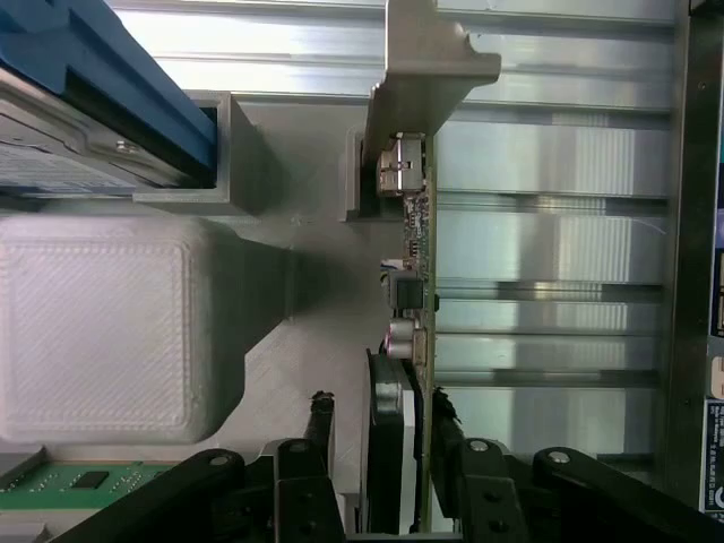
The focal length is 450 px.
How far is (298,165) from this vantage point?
0.192 m

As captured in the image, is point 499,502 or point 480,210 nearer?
point 499,502

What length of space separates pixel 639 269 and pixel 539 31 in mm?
117

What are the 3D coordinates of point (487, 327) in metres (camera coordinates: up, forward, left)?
(-0.023, 0.202, -0.057)

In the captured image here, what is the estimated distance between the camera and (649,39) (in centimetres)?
19.9

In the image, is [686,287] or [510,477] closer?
[510,477]

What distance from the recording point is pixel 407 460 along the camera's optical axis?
11.8 cm

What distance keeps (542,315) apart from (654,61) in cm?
12.6

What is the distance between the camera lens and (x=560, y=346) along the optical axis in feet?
0.666

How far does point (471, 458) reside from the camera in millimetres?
100

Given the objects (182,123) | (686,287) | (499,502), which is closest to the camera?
(499,502)

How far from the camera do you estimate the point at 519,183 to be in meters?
0.200

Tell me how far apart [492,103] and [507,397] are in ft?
0.437

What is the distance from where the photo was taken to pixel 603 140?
0.200 metres

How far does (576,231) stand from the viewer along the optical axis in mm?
201

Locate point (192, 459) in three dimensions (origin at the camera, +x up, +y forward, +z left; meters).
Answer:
(-0.041, 0.098, 0.037)

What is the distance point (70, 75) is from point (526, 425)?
0.207m

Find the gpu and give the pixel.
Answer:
(415, 243)
